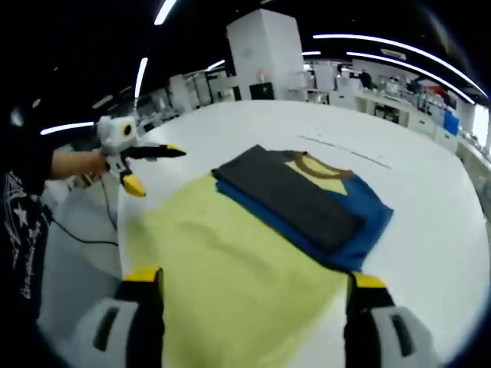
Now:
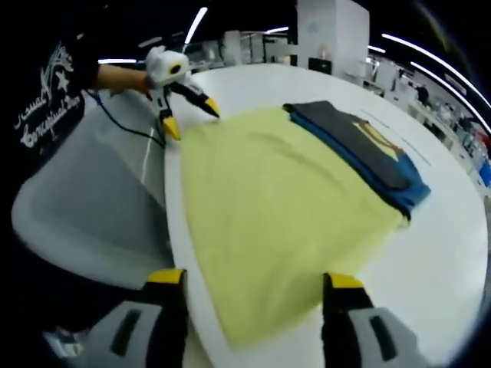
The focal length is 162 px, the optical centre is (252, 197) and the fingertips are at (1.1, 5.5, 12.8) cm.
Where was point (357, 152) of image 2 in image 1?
[289, 212]
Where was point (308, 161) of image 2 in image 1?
[235, 250]
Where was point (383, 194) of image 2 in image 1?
[322, 260]
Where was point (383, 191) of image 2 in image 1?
[322, 256]
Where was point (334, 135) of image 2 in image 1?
[261, 198]
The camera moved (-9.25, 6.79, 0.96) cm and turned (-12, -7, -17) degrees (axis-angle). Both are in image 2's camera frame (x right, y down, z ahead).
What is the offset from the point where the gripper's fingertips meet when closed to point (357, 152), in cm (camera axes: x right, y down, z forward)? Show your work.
Same point in image 1: (289, 212)
Lens distortion: too large to triangulate
Estimated depth ≈ 21.6 cm
Right of the camera ≈ 17.1 cm
Down from the camera ≈ -7.4 cm
Offset = (right, down, depth) − fingertips = (17.1, -7.4, 21.6) − (1.1, 5.5, 12.8) = (16.0, -12.9, 8.8) cm
Would closing now pinch that exact spot? no
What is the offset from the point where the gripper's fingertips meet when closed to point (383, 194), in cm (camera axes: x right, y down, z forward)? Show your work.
Same point in image 1: (322, 260)
Lens distortion: too large to triangulate
Estimated depth ≈ 16.9 cm
Right of the camera ≈ 17.9 cm
Down from the camera ≈ -0.4 cm
Offset = (right, down, depth) − fingertips = (17.9, -0.4, 16.9) − (1.1, 5.5, 12.8) = (16.8, -5.9, 4.1) cm
Would closing now pinch that exact spot? no
